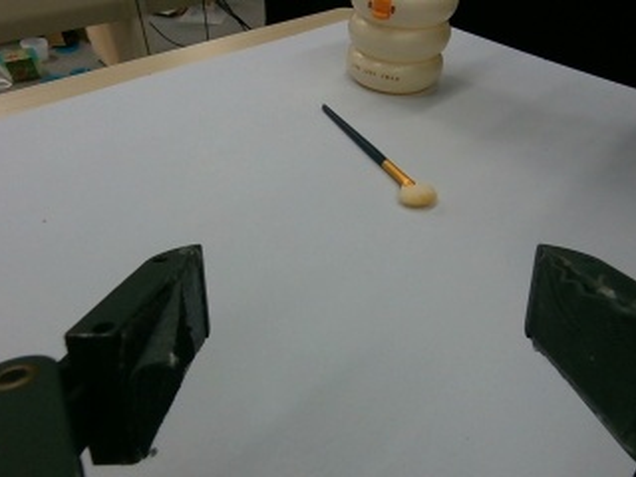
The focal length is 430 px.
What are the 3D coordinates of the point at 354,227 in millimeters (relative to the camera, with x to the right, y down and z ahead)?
(26, -8, 300)

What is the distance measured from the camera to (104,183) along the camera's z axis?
12.82 inches

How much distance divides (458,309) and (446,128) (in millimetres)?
212

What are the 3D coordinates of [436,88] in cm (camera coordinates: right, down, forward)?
(12.8, -16.2, 46.0)

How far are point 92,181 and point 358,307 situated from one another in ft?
0.73

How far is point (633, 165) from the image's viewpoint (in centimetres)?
36.8

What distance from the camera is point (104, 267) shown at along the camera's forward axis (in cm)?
26.7

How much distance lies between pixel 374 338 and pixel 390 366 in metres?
0.02

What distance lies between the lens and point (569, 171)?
35.9cm

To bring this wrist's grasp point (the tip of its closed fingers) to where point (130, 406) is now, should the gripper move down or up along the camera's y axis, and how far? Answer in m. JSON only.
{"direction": "down", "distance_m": 0.019}

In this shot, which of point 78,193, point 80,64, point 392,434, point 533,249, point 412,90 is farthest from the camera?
point 80,64

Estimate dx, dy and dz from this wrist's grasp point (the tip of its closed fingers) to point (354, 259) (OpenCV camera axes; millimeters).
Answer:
(10, 6, 165)

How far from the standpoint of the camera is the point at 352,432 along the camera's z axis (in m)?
0.20

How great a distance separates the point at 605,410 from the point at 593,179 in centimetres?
33.9

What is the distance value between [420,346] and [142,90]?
1.209 feet

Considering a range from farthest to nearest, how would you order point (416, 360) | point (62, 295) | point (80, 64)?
point (80, 64) > point (62, 295) > point (416, 360)

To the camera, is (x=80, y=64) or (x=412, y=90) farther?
(x=80, y=64)

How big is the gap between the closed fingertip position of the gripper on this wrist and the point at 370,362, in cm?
12.7

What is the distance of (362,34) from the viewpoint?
0.41 m

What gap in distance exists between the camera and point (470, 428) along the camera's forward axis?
0.20 m

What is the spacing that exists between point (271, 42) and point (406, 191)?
1.071 ft

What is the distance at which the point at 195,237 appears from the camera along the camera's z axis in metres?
0.29

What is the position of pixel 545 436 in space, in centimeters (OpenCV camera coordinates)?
(10.9, 9.4, 20.0)

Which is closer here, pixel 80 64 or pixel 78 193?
pixel 78 193

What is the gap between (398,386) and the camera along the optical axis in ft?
0.71

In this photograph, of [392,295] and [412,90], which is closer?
[392,295]

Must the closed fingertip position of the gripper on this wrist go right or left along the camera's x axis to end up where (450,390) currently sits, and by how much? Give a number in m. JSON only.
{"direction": "right", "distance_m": 0.053}
